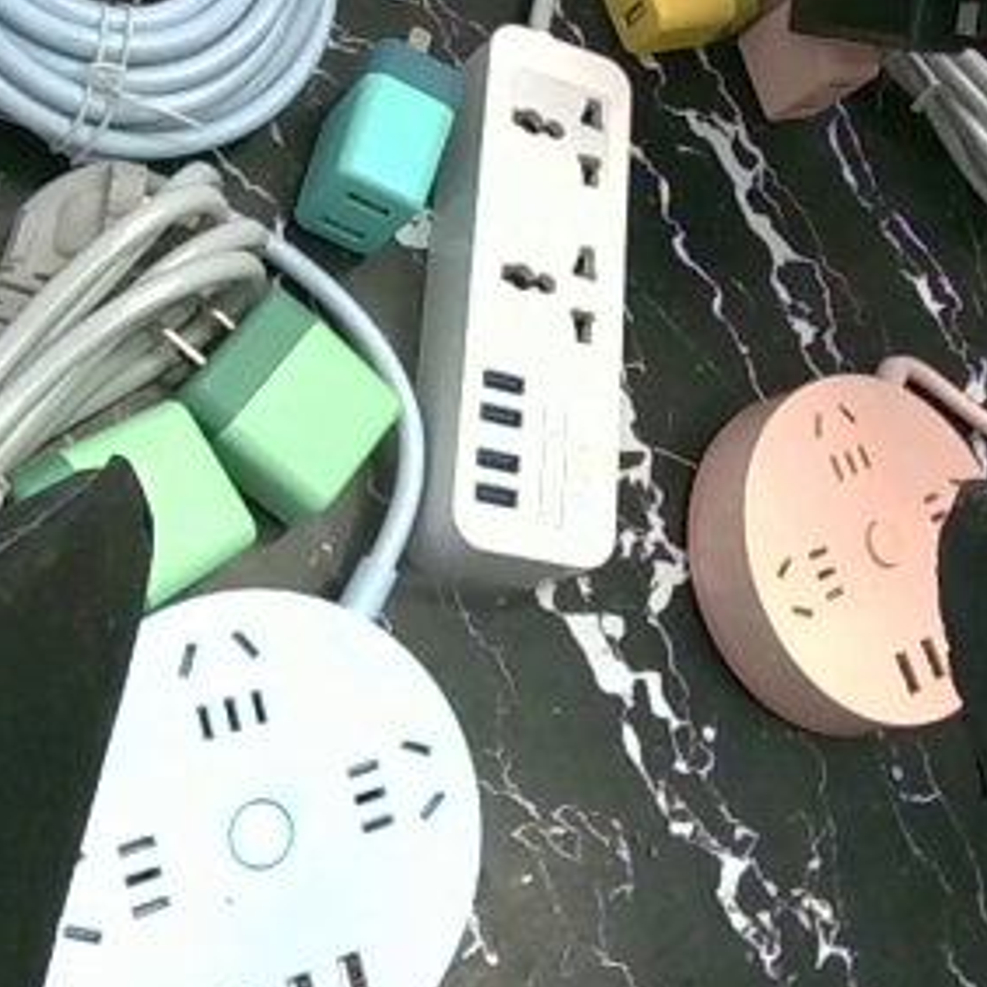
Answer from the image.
Would shoving the white round socket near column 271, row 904 rightward bring it closer to the middle of the picture? yes
Is a leftward sweep from the image centre the one that risks meeting the white round socket? yes
